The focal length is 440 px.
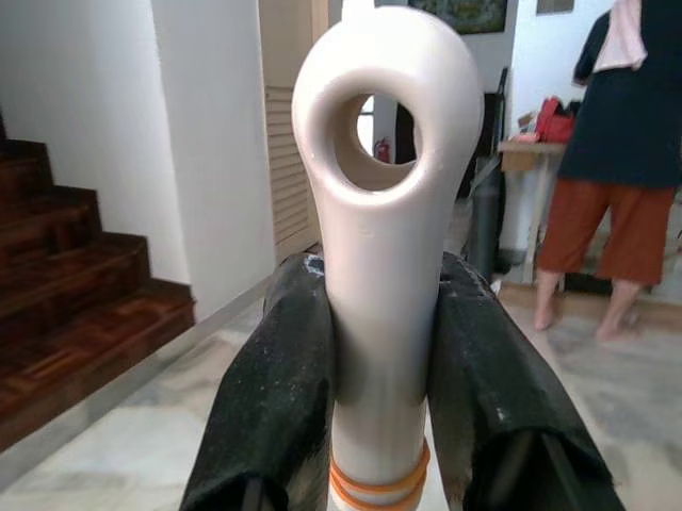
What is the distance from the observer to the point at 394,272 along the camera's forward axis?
0.07m

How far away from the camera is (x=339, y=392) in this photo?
8.1cm

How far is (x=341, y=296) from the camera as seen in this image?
0.240ft

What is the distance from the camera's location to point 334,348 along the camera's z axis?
0.217 feet

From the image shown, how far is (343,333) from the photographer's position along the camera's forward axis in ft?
0.25

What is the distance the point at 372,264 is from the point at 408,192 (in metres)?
0.01

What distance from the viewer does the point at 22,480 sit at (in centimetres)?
96.9

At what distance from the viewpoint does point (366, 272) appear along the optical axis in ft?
0.23

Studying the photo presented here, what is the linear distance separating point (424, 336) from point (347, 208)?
30 millimetres

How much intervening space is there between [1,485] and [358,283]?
4.137 ft

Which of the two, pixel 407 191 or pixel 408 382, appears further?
pixel 408 382

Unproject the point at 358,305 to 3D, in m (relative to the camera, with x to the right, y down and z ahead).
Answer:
(0.002, 0.009, 0.072)

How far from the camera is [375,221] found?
6.6cm

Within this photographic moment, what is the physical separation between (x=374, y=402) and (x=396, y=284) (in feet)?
0.09

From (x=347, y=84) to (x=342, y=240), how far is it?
0.02 m

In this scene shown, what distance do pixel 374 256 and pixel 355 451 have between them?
0.154 ft

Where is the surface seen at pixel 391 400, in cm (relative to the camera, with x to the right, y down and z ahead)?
(0.9, 2.9, 8.4)

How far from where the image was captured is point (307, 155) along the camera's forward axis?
69 millimetres

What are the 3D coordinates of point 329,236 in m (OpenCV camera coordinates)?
(-0.003, -0.003, 0.075)
